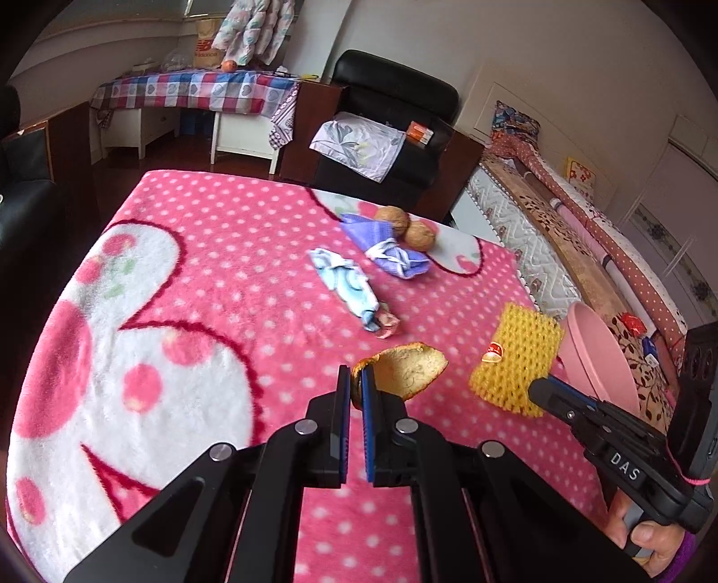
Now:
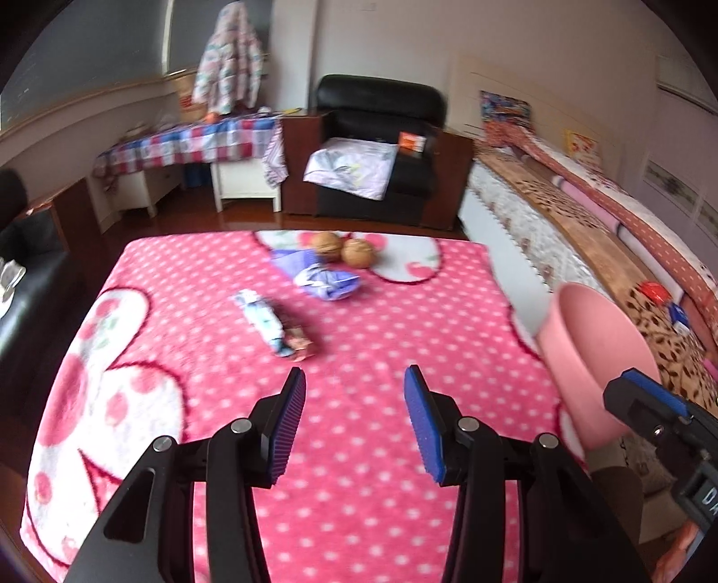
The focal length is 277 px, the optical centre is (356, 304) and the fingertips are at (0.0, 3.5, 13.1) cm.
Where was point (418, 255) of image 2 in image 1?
[464, 249]
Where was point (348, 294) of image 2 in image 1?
[418, 275]
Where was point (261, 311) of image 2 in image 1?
[352, 278]
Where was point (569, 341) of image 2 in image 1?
[588, 357]
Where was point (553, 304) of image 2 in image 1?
[571, 321]
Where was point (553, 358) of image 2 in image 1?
[570, 369]
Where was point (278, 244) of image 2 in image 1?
[337, 208]
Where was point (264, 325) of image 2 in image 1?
[353, 294]
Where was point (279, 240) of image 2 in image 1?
[338, 203]
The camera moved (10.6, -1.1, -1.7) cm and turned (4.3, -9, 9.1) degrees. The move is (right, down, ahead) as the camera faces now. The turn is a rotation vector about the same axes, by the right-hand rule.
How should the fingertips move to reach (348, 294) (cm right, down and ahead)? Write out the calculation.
In image 1: (418, 275)
Lens distortion: small
Without the rotation = (418, 275) rotated by (-4.3, 9, -9.1) degrees = (461, 282)
Parallax in x = 461 − 348 = 113 px
Pixels from centre = 461 − 356 = 105 px
Depth = (focal length × move right − pixels from centre × move ahead) / parallax = (277 × 10.6 − 105 × (-1.7)) / 113 = (2936.2 − (-178.5)) / 113 = 3114.7 / 113 = 27.6 cm
Right of the camera = (x − centre x) × depth / focal length = (348 − 356) × 27.6 / 277 = -0.8 cm
Down from the camera = (y − centre y) × depth / focal length = (294 − 304) × 27.6 / 277 = -1.0 cm
From the fingertips = (right, down, depth) − fingertips = (-0.8, -1.0, 27.6) − (0.0, 3.5, 13.1) = (-0.8, -4.5, 14.5) cm
Would the fingertips close on that exact spot? no
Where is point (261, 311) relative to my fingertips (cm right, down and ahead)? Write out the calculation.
In image 1: (352, 278)
Lens distortion: small
Without the rotation = (352, 278) rotated by (-4.3, 9, -9.1) degrees = (393, 296)
Parallax in x = 393 − 261 = 132 px
Pixels from centre = 393 − 356 = 37 px
Depth = (focal length × move right − pixels from centre × move ahead) / parallax = (277 × 10.6 − 37 × (-1.7)) / 132 = (2936.2 − (-62.9)) / 132 = 2999.1 / 132 = 22.7 cm
Right of the camera ≈ -8.2 cm
Down from the camera ≈ 0.6 cm
From the fingertips = (right, down, depth) − fingertips = (-8.2, 0.6, 22.7) − (0.0, 3.5, 13.1) = (-8.2, -2.9, 9.6) cm
Would the fingertips close on that exact spot? no
